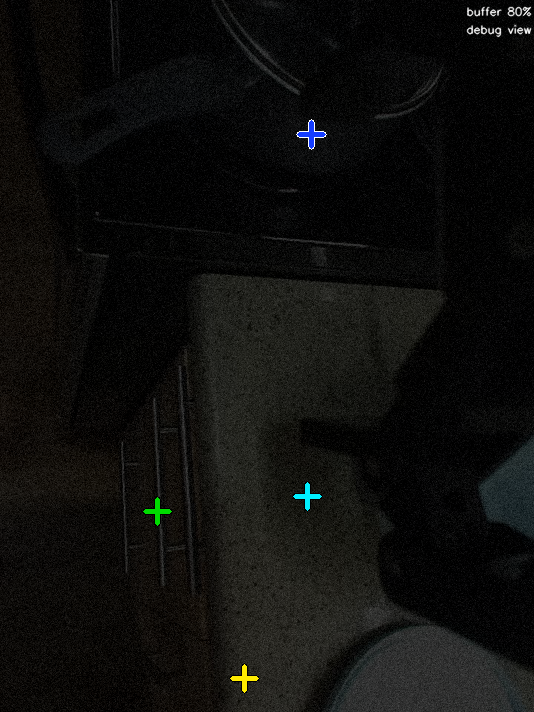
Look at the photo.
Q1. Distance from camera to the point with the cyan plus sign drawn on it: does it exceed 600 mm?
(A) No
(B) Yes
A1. A

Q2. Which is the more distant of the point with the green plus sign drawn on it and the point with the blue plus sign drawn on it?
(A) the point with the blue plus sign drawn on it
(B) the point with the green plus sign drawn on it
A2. B

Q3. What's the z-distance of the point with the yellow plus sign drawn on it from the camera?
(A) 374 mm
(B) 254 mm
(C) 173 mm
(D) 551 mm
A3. A

